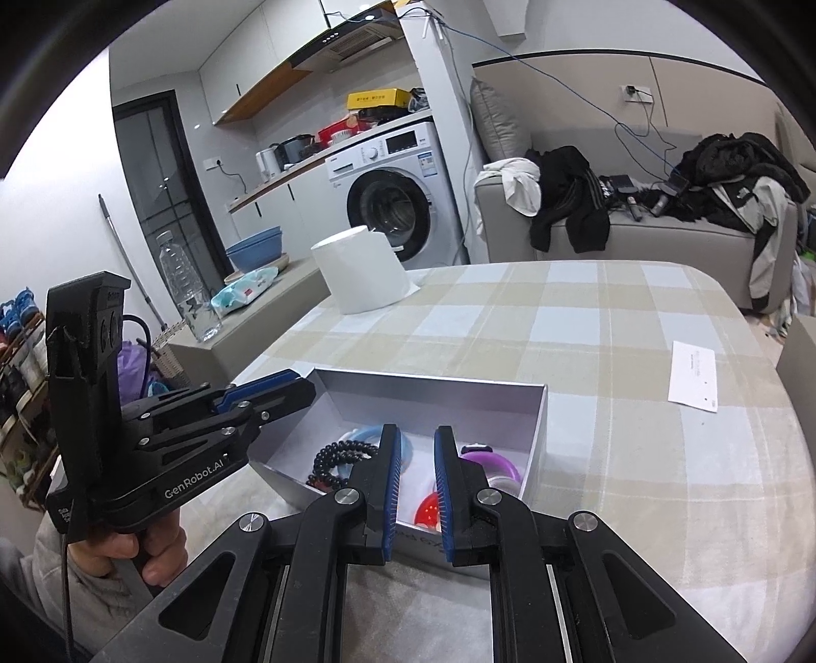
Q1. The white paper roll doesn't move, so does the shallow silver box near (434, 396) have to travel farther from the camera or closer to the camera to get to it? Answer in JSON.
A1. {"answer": "farther"}

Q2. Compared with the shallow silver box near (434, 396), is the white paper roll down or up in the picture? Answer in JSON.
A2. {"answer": "up"}

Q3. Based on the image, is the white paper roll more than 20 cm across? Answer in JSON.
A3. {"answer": false}

